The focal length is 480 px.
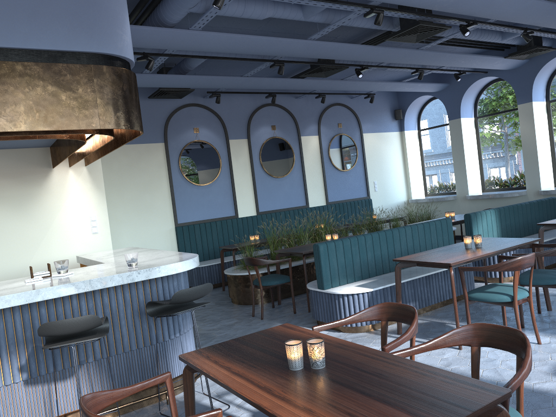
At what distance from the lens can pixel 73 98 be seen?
11.9 ft

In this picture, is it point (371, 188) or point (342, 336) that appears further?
point (371, 188)

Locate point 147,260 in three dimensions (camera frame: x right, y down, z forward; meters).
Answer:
(-1.12, 0.45, 4.15)

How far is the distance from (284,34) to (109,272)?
498cm

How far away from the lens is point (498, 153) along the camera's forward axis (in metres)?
10.4

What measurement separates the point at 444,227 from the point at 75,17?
15.7 feet

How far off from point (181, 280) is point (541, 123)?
8154 mm

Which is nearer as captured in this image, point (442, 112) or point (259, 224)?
point (259, 224)

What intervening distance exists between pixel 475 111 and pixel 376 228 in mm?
4181

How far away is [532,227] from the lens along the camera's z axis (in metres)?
7.30

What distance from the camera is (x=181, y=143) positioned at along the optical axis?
29.0 ft

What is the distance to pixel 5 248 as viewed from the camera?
5.88 m

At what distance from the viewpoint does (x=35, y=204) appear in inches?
239

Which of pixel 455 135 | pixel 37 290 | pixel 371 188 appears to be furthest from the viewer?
pixel 371 188

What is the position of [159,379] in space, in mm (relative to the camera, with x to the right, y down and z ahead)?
(-585, 842, 2374)

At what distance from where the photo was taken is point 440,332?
4.72 m

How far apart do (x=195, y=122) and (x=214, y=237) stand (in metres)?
2.16

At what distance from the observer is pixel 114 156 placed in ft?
26.9

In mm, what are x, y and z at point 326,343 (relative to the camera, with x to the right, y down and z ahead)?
(247, 686, 2447)

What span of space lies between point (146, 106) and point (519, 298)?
22.2 feet

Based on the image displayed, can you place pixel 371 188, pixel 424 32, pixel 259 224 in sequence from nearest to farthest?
pixel 424 32 < pixel 259 224 < pixel 371 188

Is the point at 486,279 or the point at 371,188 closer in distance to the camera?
the point at 486,279

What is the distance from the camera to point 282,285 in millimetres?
6969
